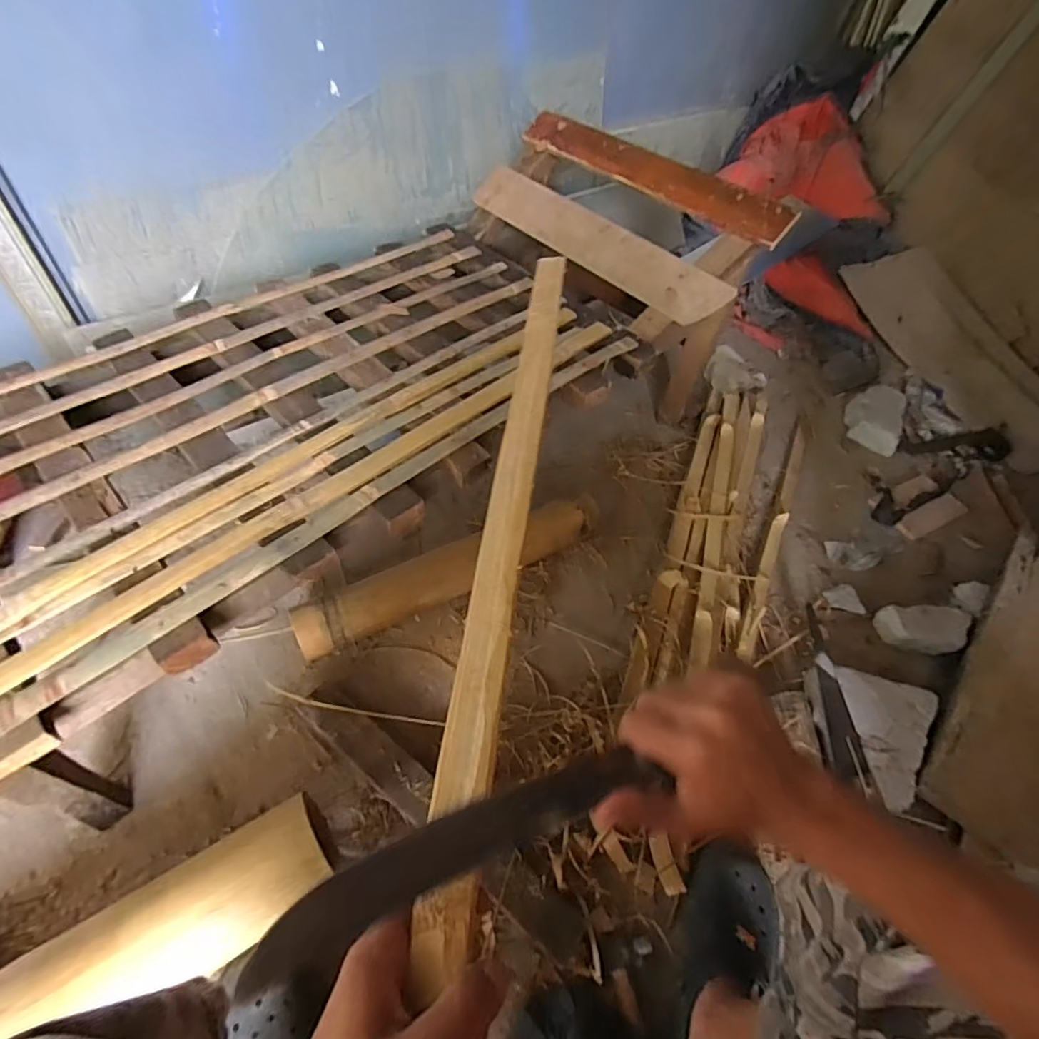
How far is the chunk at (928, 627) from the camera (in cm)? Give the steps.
Edges: (872, 622), (970, 629)
Real size ≈ 18.2 cm
Size in the image = √((970 − 872)² + (629 − 622)²) = 98 px
Focal length ≈ 540 px
Distance from the camera = focal length × real size / size in the image = 540 × 18.2 / 98 = 100.3 cm
